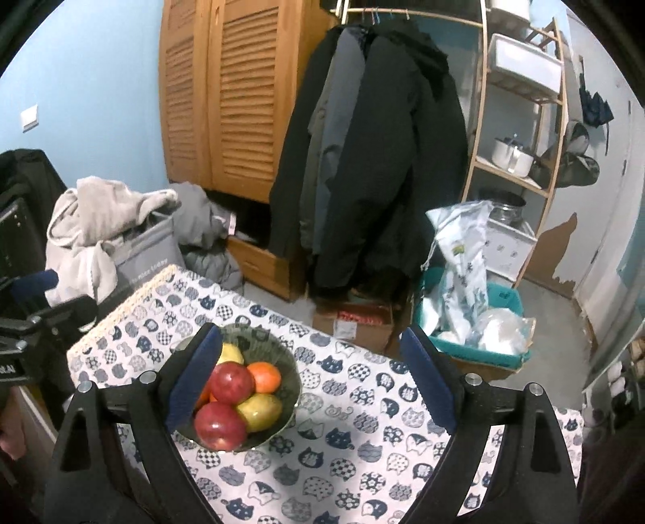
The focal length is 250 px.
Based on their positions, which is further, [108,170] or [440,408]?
[108,170]

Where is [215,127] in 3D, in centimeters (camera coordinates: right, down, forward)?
(-34.9, -48.1, 75.9)

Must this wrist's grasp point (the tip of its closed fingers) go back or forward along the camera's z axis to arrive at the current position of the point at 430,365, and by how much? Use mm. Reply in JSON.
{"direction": "back", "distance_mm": 49}

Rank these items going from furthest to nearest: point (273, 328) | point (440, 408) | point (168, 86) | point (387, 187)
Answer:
point (168, 86), point (387, 187), point (273, 328), point (440, 408)

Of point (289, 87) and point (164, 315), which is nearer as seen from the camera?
point (164, 315)

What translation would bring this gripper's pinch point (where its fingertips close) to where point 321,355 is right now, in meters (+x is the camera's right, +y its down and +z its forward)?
(0.017, 0.140, 0.313)

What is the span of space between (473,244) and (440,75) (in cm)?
48.7

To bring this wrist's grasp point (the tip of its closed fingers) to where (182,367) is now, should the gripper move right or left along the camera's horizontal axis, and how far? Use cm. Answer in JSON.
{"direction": "left", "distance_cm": 4.7}

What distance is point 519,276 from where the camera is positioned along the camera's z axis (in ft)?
1.984

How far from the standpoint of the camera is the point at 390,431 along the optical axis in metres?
0.319

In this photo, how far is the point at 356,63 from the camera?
45.8cm

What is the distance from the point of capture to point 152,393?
2.38 inches

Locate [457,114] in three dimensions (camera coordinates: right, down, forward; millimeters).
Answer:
(484, -488, 619)

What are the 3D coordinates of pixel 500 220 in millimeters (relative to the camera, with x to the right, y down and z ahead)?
(634, -135, 656)

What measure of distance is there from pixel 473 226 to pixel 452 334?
0.913 feet

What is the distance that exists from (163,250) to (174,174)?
0.630 metres

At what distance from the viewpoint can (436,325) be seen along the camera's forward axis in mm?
572

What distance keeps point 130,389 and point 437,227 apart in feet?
1.784

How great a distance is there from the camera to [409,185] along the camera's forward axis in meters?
0.545

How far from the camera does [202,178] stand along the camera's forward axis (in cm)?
91.5

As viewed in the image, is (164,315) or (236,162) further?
(236,162)

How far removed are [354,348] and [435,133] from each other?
0.519 metres

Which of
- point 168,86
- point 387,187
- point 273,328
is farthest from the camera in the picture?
point 168,86

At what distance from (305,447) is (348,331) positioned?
1.647 ft

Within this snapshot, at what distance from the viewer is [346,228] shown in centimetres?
57.6

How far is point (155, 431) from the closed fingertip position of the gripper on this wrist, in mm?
95

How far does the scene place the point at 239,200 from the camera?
1076 mm
